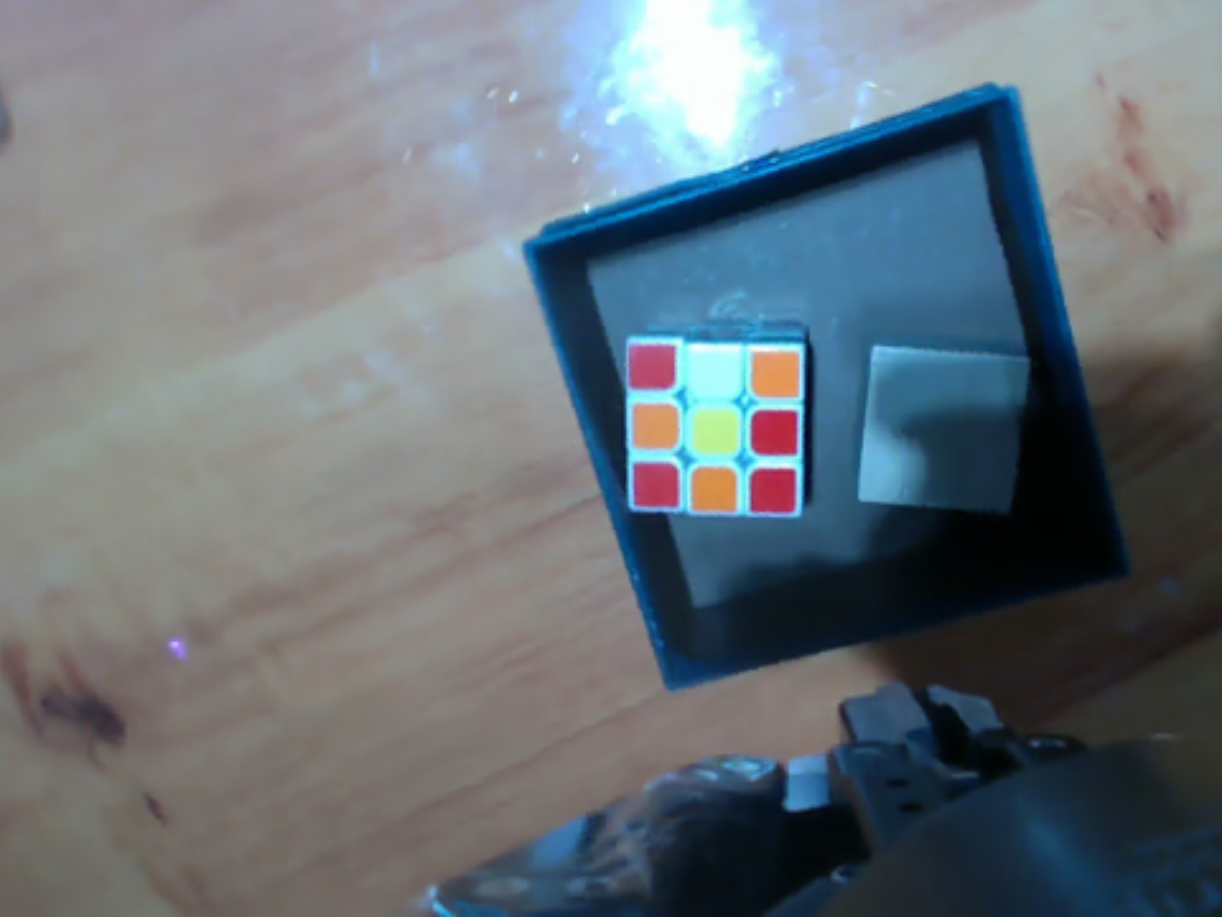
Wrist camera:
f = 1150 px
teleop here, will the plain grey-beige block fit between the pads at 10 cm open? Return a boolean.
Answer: True
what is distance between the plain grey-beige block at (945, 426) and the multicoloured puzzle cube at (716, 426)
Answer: About 7.1 cm apart.
